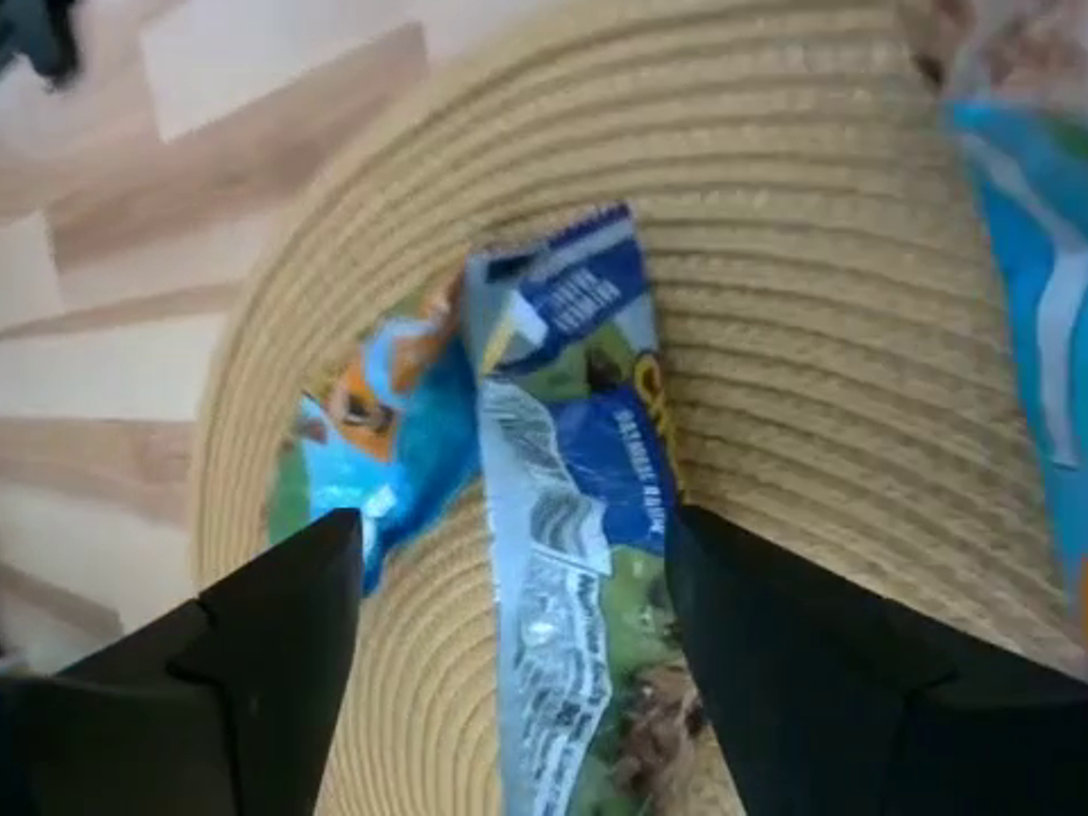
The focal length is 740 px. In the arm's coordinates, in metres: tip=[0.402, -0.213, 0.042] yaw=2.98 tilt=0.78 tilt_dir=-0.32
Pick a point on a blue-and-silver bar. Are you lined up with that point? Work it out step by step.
Blue-and-silver bar: pixel (565, 431)
Where the gripper would land if it went straight down: (602, 505)
Error right in the picture: about -0.007 m
Error up in the picture: about 0.012 m
Picture right, in the arm's axes = (cos(yaw), sin(yaw)) = (cos(2.98), sin(2.98)) = (-0.987, 0.161)
Picture up, in the arm's axes = (-sin(yaw), cos(yaw)) = (-0.161, -0.987)
Move = error right * picture right + error up * picture up = -0.007 * (-0.987, 0.161) + 0.012 * (-0.161, -0.987) = (0.005, -0.013) m
New position = tip + move = (0.402, -0.213) + (0.005, -0.013) = (0.407, -0.226) m
Length of the move = sqrt(0.005^2 + (-0.013)^2) = 0.014 m
Lined up (within 0.02 m)? 0.014 < 0.02, so yes
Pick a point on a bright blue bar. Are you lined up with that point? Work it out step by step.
Bright blue bar: pixel (381, 443)
Where the gripper would land if it went straight down: (602, 505)
Error right in the picture: about -0.050 m
Error up in the picture: about 0.003 m
Picture right, in the arm's axes = (cos(yaw), sin(yaw)) = (cos(2.98), sin(2.98)) = (-0.987, 0.161)
Picture up, in the arm's axes = (-sin(yaw), cos(yaw)) = (-0.161, -0.987)
Move = error right * picture right + error up * picture up = -0.050 * (-0.987, 0.161) + 0.003 * (-0.161, -0.987) = (0.049, -0.011) m
New position = tip + move = (0.402, -0.213) + (0.049, -0.011) = (0.451, -0.224) m
Length of the move = sqrt(0.049^2 + (-0.011)^2) = 0.050 m
Lined up (within 0.02 m)? 0.050 >= 0.02, so no
